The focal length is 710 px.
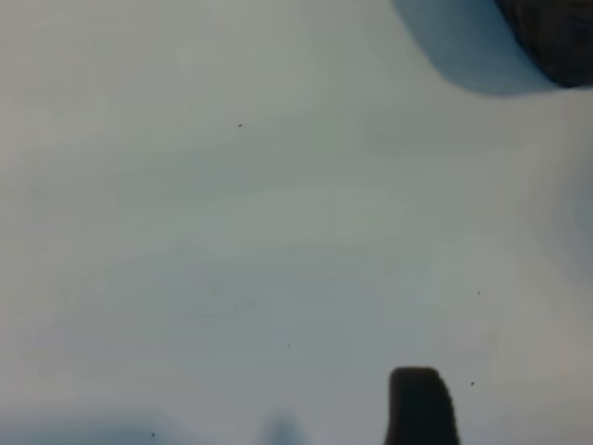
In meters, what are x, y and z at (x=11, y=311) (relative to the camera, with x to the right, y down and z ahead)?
(-0.137, 0.043, 0.351)

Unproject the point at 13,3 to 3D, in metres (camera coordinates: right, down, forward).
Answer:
(-0.180, -0.139, 0.450)

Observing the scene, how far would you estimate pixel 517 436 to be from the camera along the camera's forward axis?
31.9cm

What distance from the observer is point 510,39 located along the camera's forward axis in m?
0.437

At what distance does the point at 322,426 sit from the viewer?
0.322m

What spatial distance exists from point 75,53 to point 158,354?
0.202m

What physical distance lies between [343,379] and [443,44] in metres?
0.220

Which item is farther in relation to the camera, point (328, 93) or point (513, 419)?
point (328, 93)

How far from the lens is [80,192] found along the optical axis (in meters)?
0.386

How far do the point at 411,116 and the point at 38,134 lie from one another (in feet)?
0.699

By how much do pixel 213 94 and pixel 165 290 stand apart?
12.7cm

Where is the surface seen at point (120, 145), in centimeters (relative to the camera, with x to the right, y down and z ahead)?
(-9.9, -4.3, 40.1)

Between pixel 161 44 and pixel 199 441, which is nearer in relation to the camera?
pixel 199 441

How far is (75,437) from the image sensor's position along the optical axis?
1.048ft

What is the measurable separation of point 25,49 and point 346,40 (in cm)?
19.6

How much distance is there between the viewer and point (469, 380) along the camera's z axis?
13.08 inches

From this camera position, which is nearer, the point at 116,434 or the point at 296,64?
the point at 116,434

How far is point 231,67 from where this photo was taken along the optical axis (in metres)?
0.429

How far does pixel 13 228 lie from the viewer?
0.375 metres

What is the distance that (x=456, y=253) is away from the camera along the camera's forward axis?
1.205 feet

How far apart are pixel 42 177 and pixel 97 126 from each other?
43mm
